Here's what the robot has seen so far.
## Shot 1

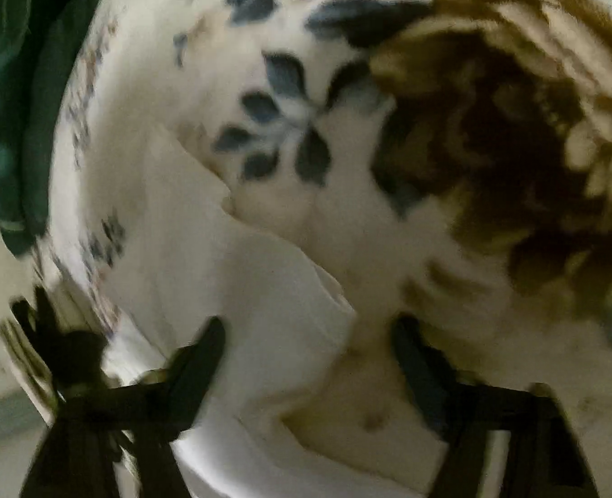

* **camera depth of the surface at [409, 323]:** 85 mm
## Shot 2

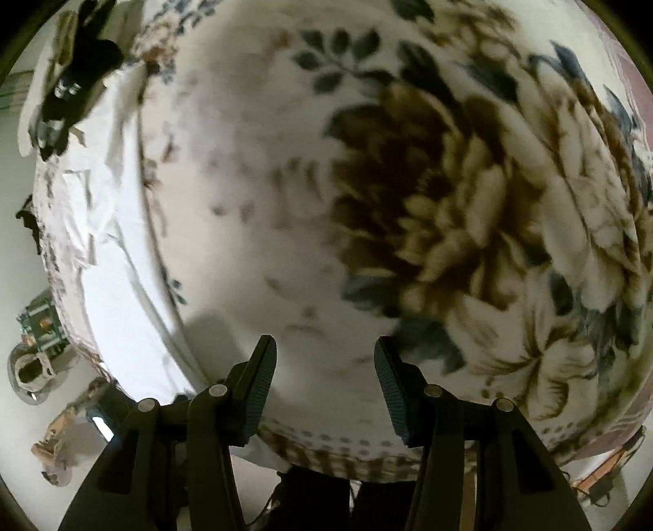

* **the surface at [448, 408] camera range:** 71 mm
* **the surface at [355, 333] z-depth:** 108 mm
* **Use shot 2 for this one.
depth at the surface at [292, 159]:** 84 mm
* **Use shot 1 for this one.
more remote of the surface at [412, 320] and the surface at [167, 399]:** the surface at [412, 320]
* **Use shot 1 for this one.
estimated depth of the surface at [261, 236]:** 102 mm
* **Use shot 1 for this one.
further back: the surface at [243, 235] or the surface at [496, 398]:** the surface at [243, 235]
